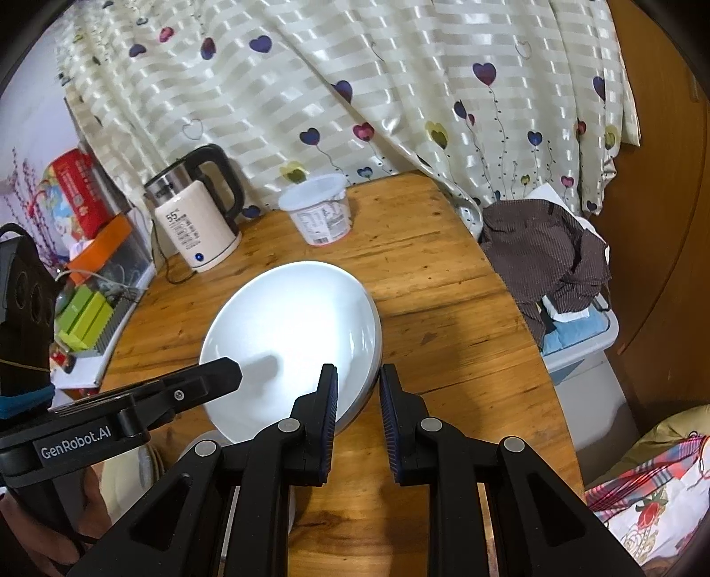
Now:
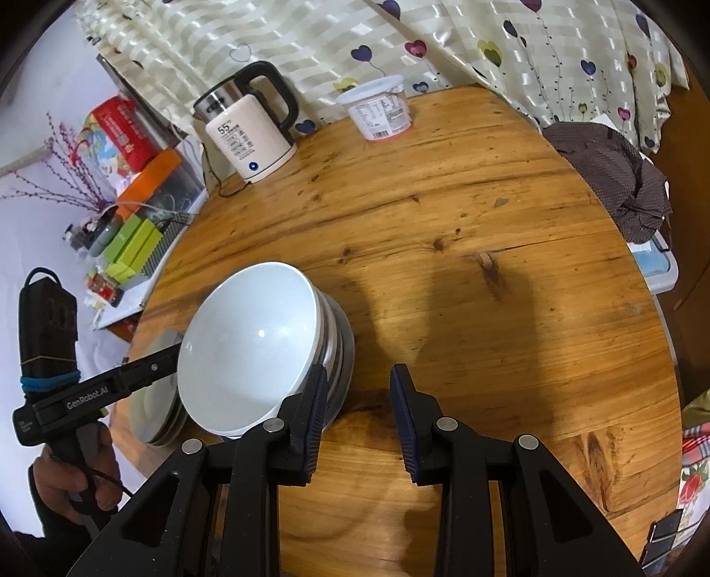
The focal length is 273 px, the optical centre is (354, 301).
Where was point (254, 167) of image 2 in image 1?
[200, 258]
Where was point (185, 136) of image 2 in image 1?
[136, 207]
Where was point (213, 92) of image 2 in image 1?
[164, 175]
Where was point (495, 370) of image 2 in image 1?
[412, 499]
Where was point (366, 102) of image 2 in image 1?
[307, 211]
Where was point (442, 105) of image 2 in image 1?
[384, 200]
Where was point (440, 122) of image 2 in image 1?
[379, 227]
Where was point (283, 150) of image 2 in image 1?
[228, 241]
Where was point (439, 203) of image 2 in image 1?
hidden
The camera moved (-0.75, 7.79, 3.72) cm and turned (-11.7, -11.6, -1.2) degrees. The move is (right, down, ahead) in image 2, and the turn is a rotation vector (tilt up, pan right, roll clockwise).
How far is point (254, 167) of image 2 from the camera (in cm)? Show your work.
In image 1: (200, 258)
Lens distortion: too large to triangulate
Depth by eye ≈ 49.8 cm
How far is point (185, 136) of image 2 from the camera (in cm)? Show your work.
In image 1: (136, 207)
Lens distortion: too large to triangulate
Depth by eye ≈ 62.8 cm
